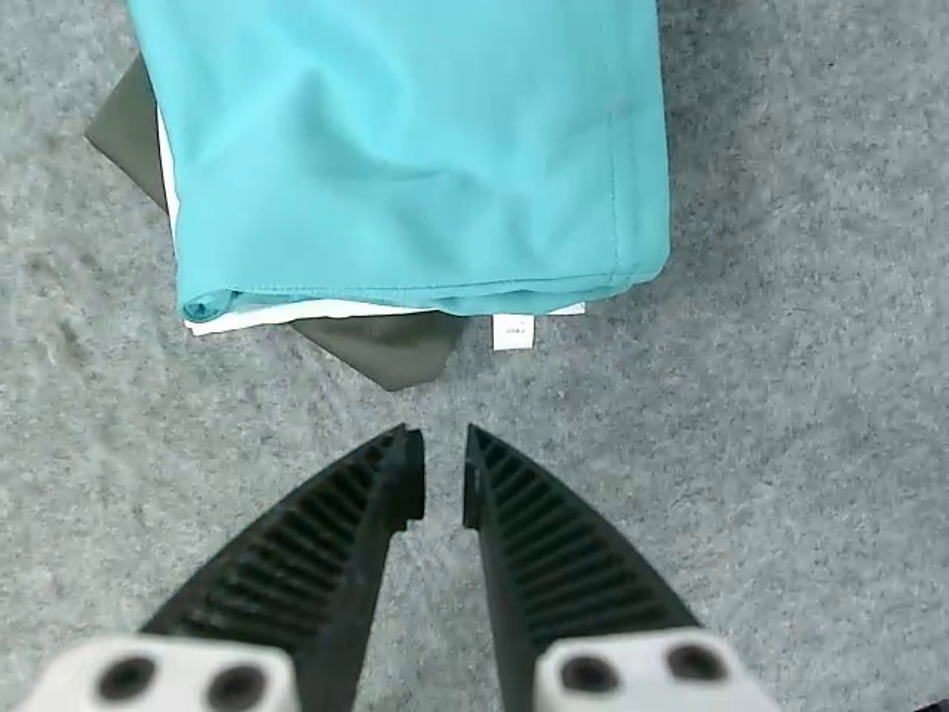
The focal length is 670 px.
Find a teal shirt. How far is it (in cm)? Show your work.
Position in the image: (417, 150)
Opposite edges: (174, 160), (665, 150)
Size in pixels = sqrt((665 - 174)**2 + (160 - 150)**2) = 491 px
True size ~ 15.6 cm
Depth = focal length * true size / size in pixels = 670 * 15.6 / 491 = 21.3 cm
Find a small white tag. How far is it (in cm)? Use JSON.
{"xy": [507, 331], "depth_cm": 26.7}
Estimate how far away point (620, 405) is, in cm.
27.5
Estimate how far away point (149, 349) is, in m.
0.275
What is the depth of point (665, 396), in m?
0.275
